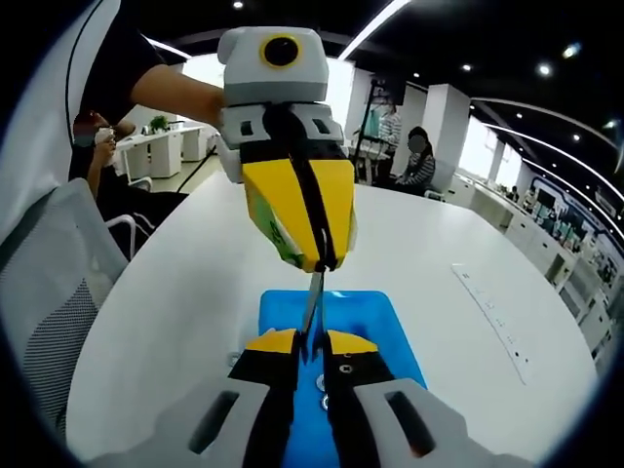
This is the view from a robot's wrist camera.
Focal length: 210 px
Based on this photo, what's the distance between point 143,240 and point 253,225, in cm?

It comes to 63.5 centimeters.

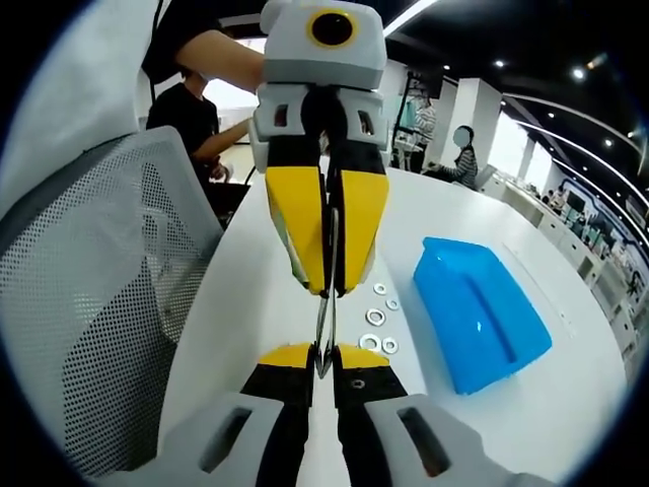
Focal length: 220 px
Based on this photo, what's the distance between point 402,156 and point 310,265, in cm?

It comes to 240.3 centimeters.

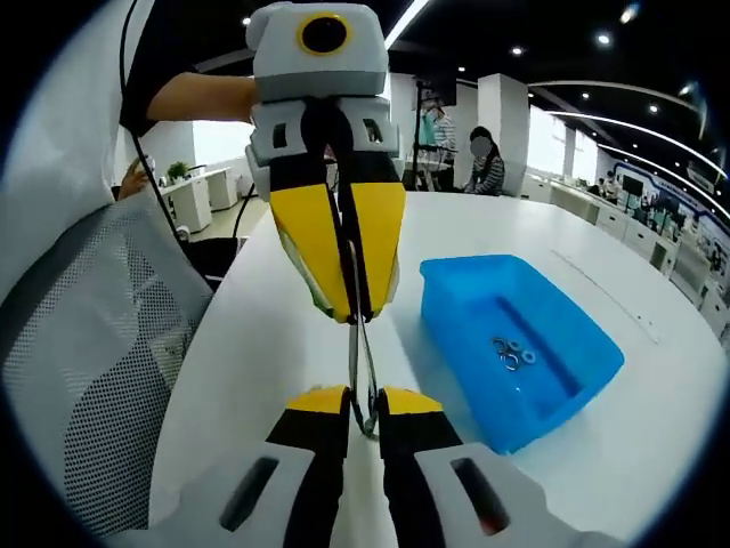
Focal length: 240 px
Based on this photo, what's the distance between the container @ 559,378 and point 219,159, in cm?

It comes to 496.5 centimeters.

